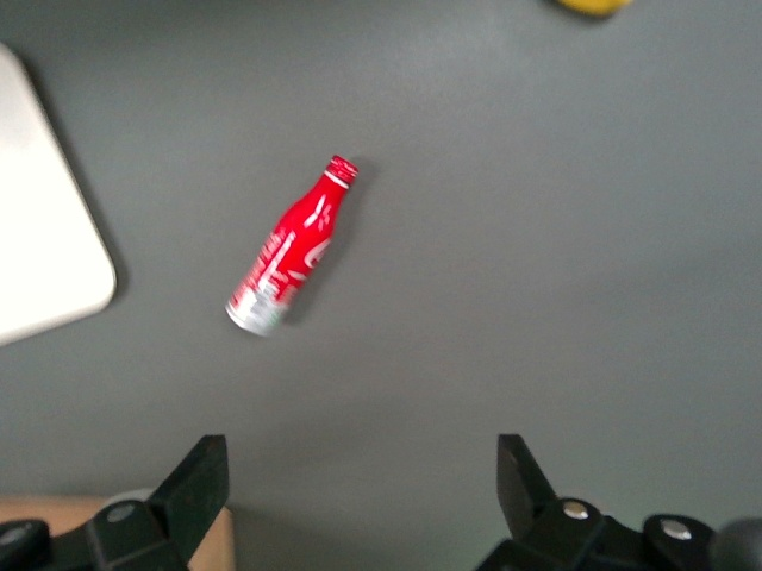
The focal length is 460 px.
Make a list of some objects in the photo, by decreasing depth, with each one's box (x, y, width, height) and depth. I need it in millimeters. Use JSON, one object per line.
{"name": "yellow object", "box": [0, 496, 236, 75], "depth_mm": 471}
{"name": "white rectangular board", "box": [0, 44, 115, 301], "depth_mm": 460}
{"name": "red bottle", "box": [226, 156, 131, 179], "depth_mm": 414}

